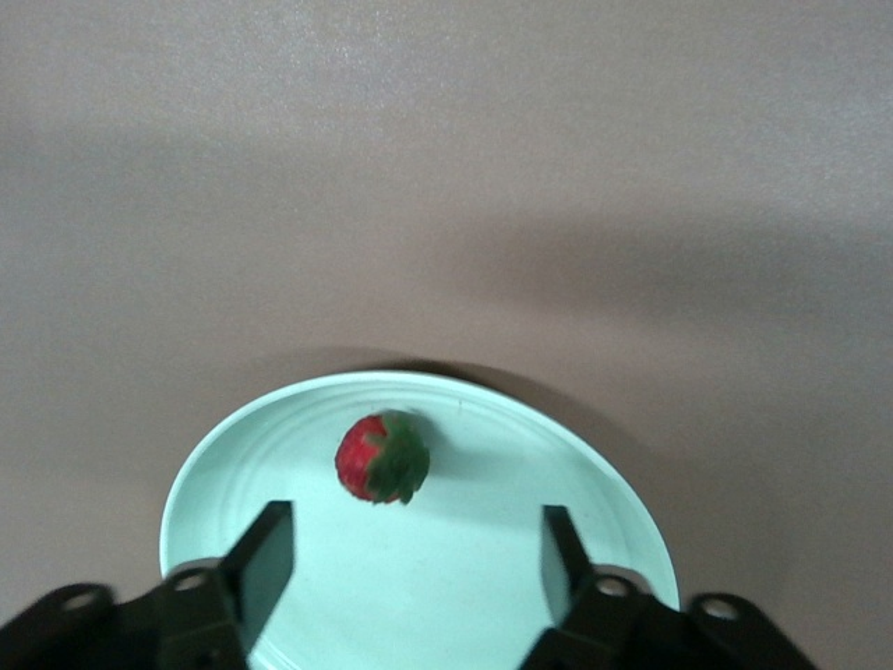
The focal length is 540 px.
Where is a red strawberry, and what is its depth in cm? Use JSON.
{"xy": [383, 459], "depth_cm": 17.9}
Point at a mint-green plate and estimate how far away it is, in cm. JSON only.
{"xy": [426, 582], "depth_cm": 22.5}
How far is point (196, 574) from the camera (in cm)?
11.4
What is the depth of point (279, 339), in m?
0.20
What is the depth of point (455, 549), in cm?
21.7
